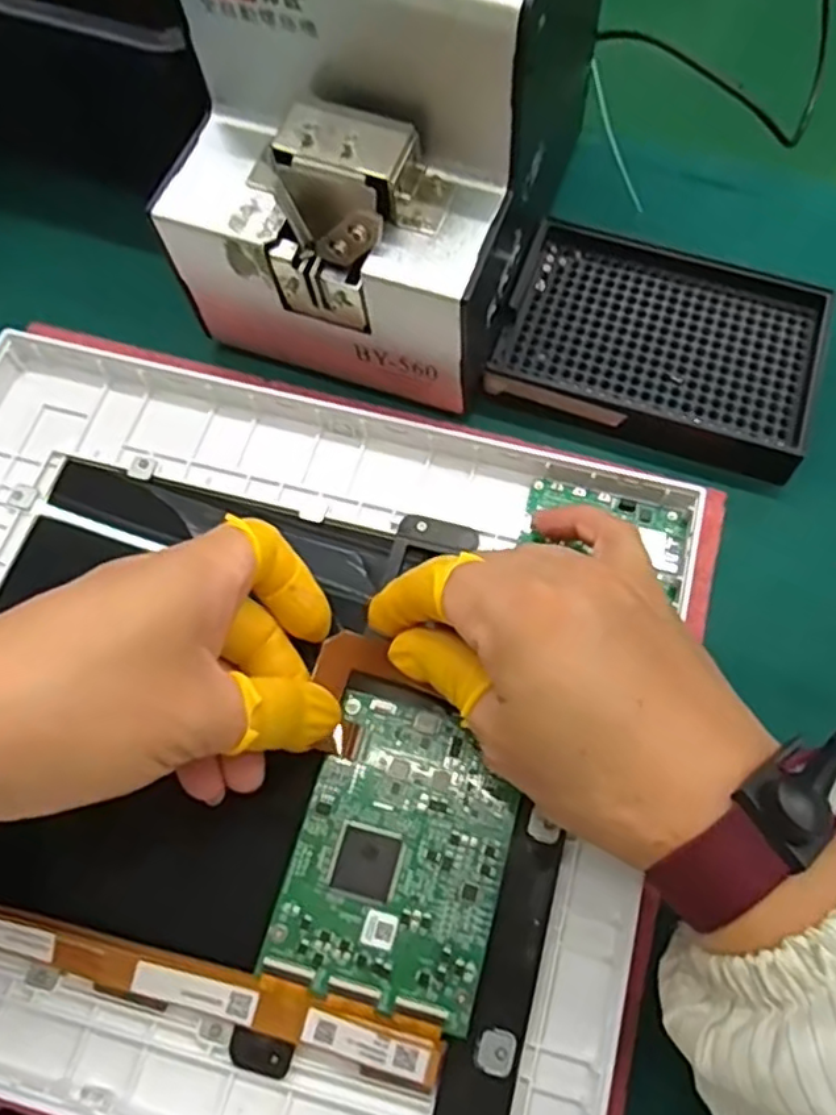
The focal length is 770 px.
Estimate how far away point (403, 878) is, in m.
0.26
